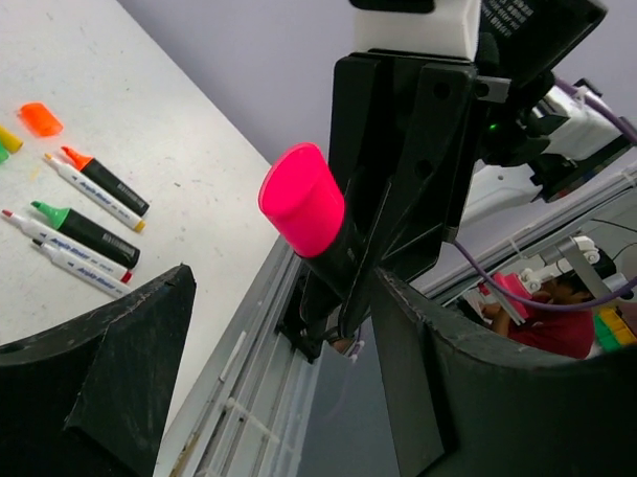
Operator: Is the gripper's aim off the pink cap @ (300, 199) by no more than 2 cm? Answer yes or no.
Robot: No
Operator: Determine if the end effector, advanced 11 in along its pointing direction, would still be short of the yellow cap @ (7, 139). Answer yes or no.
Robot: No
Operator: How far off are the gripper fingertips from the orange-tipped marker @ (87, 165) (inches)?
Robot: 13.0 in
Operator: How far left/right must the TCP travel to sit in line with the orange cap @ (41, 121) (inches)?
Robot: Left: 9.6 in
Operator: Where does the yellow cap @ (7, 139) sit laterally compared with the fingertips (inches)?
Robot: Left: 9.8 in
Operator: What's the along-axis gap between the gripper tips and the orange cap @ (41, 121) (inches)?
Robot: 9.8 in
